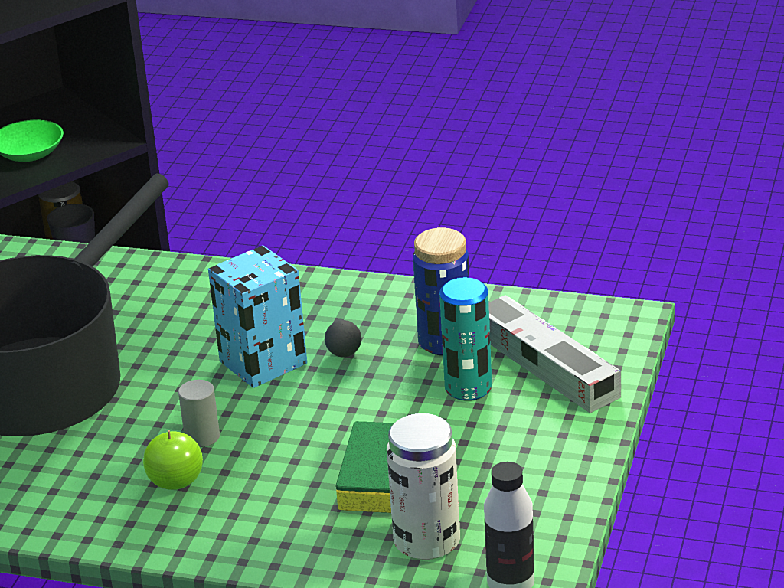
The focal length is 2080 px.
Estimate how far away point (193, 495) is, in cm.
219.7
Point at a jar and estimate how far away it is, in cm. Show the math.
Position in the image: (423, 486)
Opposite edges: (418, 413), (429, 559)
Size in the image = sqrt((429 - 418)^2 + (559 - 413)^2) = 146 px
Physical size ≈ 14.9 cm
Depth = focal length * physical size / size in the image = 2080 * 14.9 / 146 = 212.3 cm
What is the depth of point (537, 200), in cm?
432.9
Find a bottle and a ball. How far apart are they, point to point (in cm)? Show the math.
Bottle: at (508, 530), depth ≈ 198.9 cm
Ball: at (343, 338), depth ≈ 237.2 cm
Offset in the image plane ≈ 24.2 cm
Depth offset = 237.2 - 198.9 = 38.3 cm
Distance = sqrt(offset in the image plane^2 + depth offset^2) = sqrt(24.2^2 + 38.3^2) = 45.3 cm
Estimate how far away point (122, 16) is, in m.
3.34
